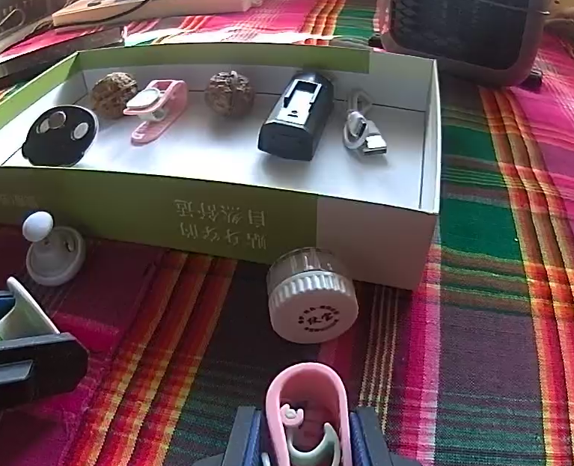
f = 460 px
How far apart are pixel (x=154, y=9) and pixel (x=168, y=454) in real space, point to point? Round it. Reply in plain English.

From pixel (x=154, y=9) to pixel (x=168, y=454) it is 49cm.

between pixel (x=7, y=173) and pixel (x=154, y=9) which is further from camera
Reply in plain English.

Ranking pixel (x=7, y=173) and pixel (x=154, y=9) by depth, the farther comes out as pixel (x=154, y=9).

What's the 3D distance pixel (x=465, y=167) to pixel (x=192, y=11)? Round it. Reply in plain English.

Pixel (x=465, y=167) and pixel (x=192, y=11) sit about 38cm from each other.

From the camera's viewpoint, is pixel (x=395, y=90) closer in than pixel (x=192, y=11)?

yes

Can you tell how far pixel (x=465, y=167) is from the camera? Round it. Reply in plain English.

From the viewpoint of this photo, pixel (x=465, y=167) is 22cm away.

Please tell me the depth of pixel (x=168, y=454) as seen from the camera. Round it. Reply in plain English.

The distance from the camera to pixel (x=168, y=454) comes out to 12cm.

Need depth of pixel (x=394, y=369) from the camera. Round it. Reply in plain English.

Pixel (x=394, y=369) is at a depth of 14cm.

